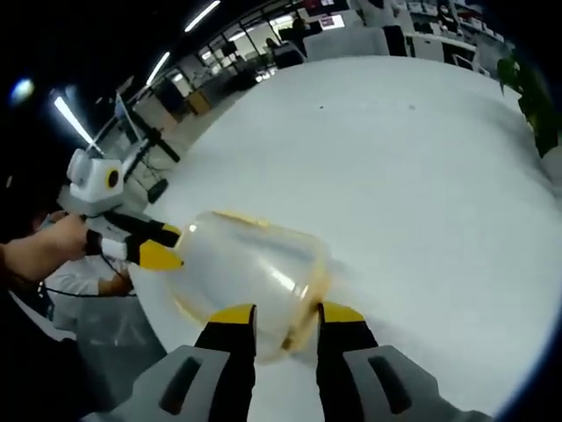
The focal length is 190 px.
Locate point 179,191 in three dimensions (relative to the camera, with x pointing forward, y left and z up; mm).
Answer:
(450, 284, 69)

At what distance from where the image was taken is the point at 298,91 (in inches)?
19.78

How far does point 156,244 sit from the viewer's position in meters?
0.164

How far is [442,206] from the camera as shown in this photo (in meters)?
0.166

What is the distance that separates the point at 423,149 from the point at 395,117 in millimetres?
106

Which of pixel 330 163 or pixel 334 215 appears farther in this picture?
pixel 330 163

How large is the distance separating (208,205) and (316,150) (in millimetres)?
229

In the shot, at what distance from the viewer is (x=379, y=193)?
0.213 m

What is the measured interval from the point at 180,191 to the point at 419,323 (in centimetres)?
55.0

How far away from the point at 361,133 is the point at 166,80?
5986mm

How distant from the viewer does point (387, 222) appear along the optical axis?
190 mm

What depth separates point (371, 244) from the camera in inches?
7.34

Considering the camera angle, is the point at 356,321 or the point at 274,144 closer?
the point at 356,321

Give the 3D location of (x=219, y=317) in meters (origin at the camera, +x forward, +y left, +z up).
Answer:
(0.083, 0.034, -0.053)

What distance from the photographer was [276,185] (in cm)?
29.6

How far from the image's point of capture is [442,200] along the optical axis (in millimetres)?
168

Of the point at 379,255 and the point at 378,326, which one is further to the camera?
the point at 379,255
